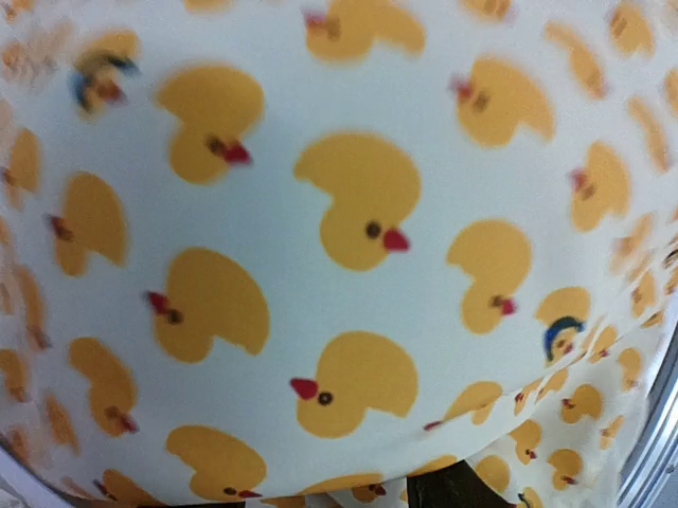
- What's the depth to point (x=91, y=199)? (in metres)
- 0.052 m.
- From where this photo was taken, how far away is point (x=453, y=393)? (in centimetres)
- 6.1 cm.
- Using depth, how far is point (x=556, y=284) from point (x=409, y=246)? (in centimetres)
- 3.4 cm.
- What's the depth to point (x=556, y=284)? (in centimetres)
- 6.3 cm.
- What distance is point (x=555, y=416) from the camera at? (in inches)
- 3.8 in.
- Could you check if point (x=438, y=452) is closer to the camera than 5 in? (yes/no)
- Yes.
